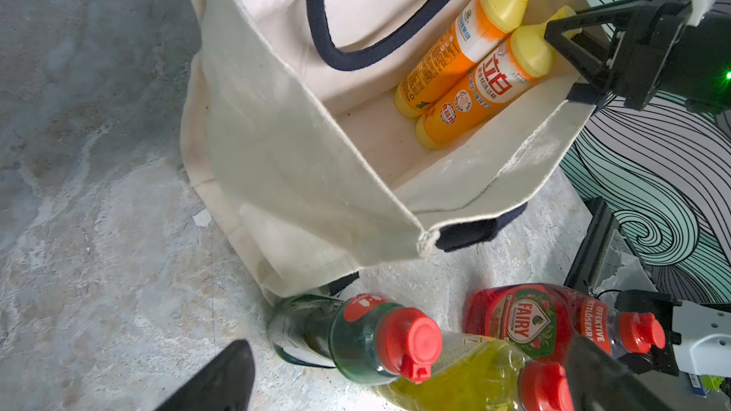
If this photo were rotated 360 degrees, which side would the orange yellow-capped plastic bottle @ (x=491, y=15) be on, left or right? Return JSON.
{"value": "right"}
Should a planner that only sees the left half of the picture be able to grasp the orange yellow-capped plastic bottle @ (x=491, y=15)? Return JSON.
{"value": "no"}
